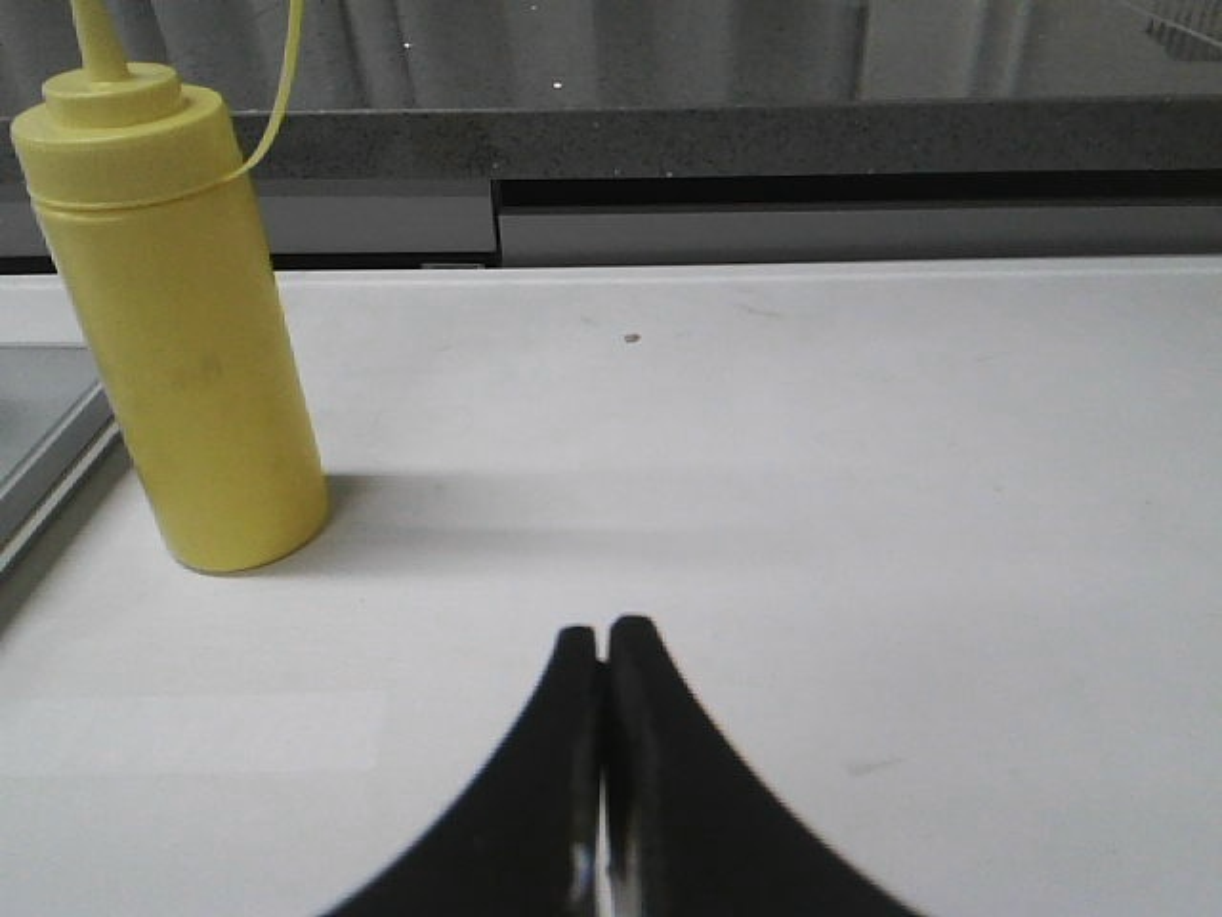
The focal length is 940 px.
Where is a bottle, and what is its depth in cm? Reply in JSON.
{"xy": [178, 316], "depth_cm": 29.3}
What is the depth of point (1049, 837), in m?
0.257
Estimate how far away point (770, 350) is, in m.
0.484
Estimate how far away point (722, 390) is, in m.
0.454
